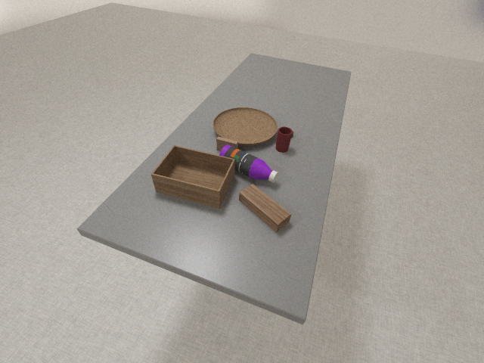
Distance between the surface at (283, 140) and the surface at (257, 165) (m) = 0.148
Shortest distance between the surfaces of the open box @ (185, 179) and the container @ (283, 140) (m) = 0.175
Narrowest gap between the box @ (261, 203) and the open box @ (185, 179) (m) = 0.037
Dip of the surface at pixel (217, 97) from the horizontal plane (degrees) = 0
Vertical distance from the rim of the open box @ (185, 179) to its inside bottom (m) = 0.059
